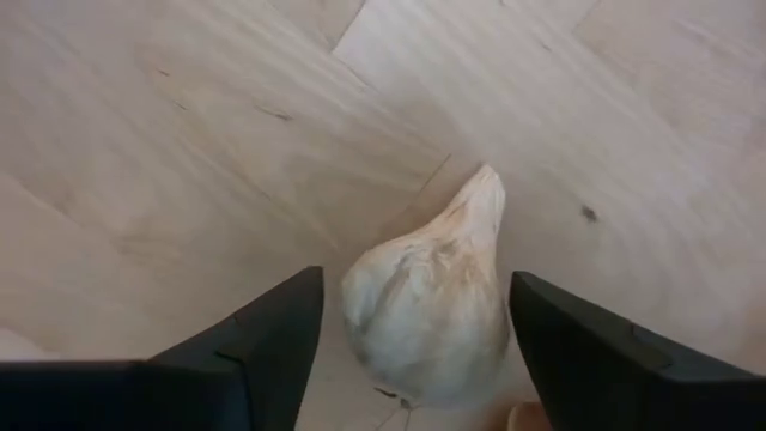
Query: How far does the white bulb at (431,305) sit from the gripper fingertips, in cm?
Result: Around 0.9 cm, I'd say.
